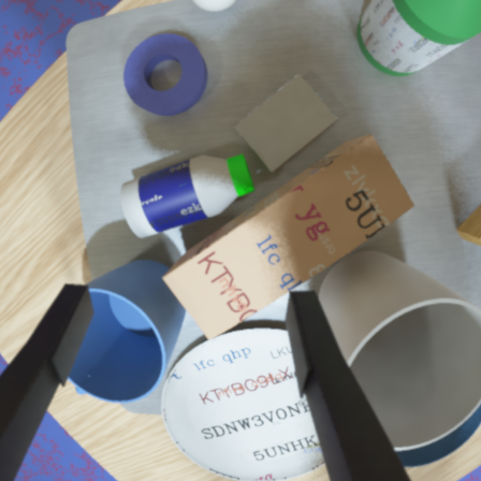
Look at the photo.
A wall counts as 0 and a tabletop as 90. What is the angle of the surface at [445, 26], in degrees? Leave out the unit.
34
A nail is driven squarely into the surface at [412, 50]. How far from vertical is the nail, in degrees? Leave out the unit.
90
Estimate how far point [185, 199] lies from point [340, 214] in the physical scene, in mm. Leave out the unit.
109
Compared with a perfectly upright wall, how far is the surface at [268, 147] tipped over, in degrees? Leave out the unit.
90
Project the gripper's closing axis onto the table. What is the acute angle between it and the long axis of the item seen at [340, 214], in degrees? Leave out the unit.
36
